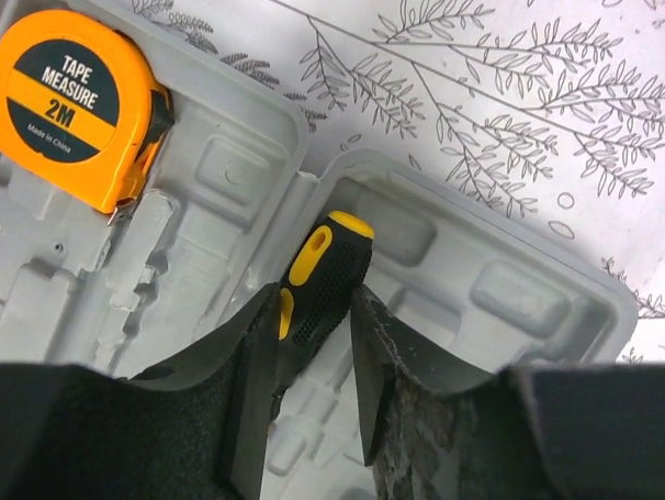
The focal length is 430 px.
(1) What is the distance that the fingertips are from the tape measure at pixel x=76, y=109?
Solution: The tape measure at pixel x=76, y=109 is 4.1 inches away.
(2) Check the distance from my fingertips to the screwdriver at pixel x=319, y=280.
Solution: The screwdriver at pixel x=319, y=280 is 0.4 inches away.
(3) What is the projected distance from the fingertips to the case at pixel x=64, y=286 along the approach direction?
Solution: It's 0.4 inches.
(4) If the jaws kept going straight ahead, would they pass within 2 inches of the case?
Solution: no
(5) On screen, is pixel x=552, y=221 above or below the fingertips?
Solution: In the photo, pixel x=552, y=221 is above the fingertips.
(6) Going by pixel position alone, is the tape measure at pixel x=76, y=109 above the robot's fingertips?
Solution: Yes.
